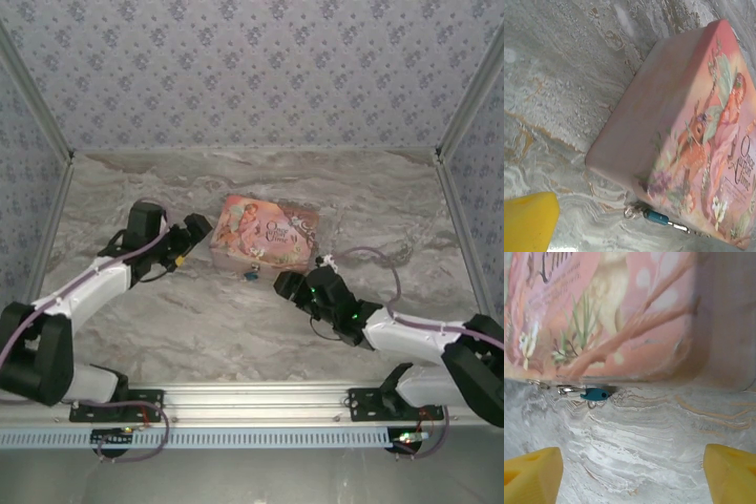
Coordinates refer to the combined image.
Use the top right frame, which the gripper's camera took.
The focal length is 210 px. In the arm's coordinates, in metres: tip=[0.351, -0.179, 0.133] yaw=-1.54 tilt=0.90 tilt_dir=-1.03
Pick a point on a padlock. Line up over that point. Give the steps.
Padlock: at (658, 217)
Going straight down, the gripper lands at: (557, 162)
Error right in the image: about 0.104 m
Error up in the image: about -0.079 m
Image right, in the arm's axes = (cos(yaw), sin(yaw)) = (cos(-1.54), sin(-1.54)) = (0.031, -1.000)
Image up, in the arm's axes = (-sin(yaw), cos(yaw)) = (1.000, 0.031)
Move = error right * image right + error up * image up = 0.104 * (0.031, -1.000) + (-0.079) * (1.000, 0.031) = (-0.076, -0.106) m
Target = tip + move = (0.351, -0.179) + (-0.076, -0.106) = (0.275, -0.285) m
Distance to move = sqrt((-0.076)^2 + (-0.106)^2) = 0.130 m
Lined up before moving (within 0.02 m)? 0.130 >= 0.02, so no
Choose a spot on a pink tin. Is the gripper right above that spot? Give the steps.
Pink tin: at (708, 136)
Going straight down, the gripper lands at: (557, 162)
Error right in the image: about 0.096 m
Error up in the image: about 0.021 m
Image right, in the arm's axes = (cos(yaw), sin(yaw)) = (cos(-1.54), sin(-1.54)) = (0.031, -1.000)
Image up, in the arm's axes = (-sin(yaw), cos(yaw)) = (1.000, 0.031)
Move = error right * image right + error up * image up = 0.096 * (0.031, -1.000) + 0.021 * (1.000, 0.031) = (0.024, -0.095) m
Target = tip + move = (0.351, -0.179) + (0.024, -0.095) = (0.375, -0.274) m
Distance to move = sqrt(0.024^2 + (-0.095)^2) = 0.098 m
Lined up (within 0.02 m)? 0.098 >= 0.02, so no
